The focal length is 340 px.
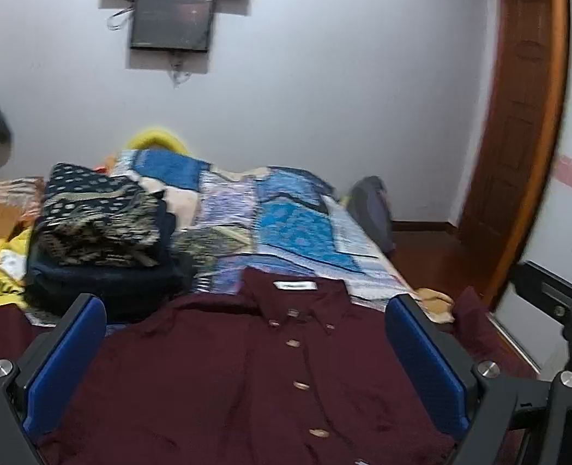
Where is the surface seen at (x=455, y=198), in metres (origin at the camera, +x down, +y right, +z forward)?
(-0.224, 1.287, 2.294)

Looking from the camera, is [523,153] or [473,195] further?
[473,195]

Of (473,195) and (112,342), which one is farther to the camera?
(473,195)

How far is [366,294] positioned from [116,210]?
47.4 centimetres

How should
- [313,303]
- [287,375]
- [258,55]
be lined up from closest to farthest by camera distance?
[287,375] → [313,303] → [258,55]

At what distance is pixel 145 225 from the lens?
17.76 inches

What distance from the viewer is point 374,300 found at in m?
0.62

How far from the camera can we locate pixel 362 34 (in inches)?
61.46

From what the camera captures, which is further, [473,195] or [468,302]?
[473,195]

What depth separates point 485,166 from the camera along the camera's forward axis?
2.00 metres

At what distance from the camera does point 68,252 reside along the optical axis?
0.39 metres

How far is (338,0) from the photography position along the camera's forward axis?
4.728ft

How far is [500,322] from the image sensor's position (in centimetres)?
126.1

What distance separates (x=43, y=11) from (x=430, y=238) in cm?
272.6

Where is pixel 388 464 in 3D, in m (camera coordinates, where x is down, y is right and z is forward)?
(0.183, 0.086, 0.210)

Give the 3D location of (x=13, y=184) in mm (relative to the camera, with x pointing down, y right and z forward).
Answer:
(-150, -961, 895)

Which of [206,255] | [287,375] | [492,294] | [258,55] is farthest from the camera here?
[258,55]

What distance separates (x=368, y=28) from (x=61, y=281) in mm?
1834

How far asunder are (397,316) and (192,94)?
1620 millimetres

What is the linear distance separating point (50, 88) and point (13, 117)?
0.27 metres

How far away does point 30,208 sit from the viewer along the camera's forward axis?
815 millimetres

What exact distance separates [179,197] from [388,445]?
2.427ft

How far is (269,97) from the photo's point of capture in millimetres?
1602
